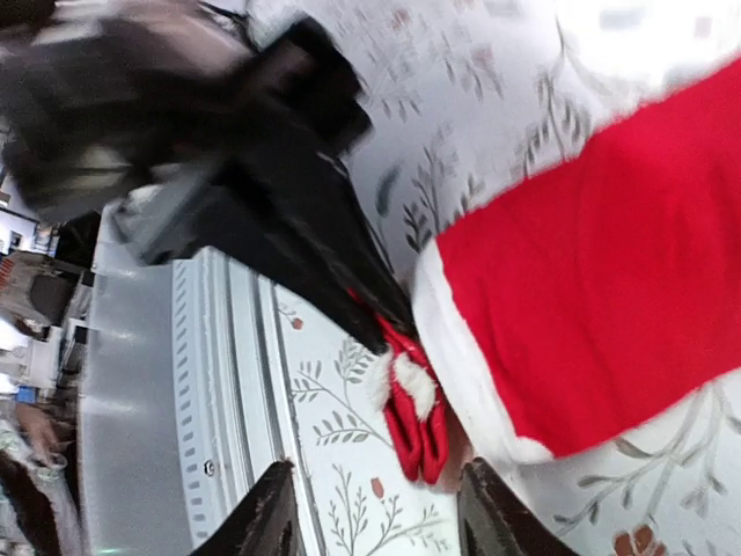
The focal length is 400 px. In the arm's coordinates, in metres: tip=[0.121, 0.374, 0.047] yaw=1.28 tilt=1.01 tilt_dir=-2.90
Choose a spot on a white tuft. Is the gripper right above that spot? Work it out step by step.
White tuft: at (412, 377)
Spot straight below the gripper: (423, 468)
Offset right in the picture ~ -0.001 m
Offset up in the picture ~ 0.029 m
Picture right, in the arm's axes = (cos(yaw), sin(yaw)) = (cos(1.28), sin(1.28)) = (0.287, 0.958)
Picture up, in the arm's axes = (-sin(yaw), cos(yaw)) = (-0.958, 0.287)
Move = offset right * picture right + offset up * picture up = -0.001 * (0.287, 0.958) + 0.029 * (-0.958, 0.287) = (-0.028, 0.007) m
Target = tip + move = (0.121, 0.374) + (-0.028, 0.007) = (0.093, 0.381) m
Length of the move = sqrt((-0.028)**2 + 0.007**2) = 0.029 m
Lined up (within 0.02 m)? 0.029 >= 0.02, so no
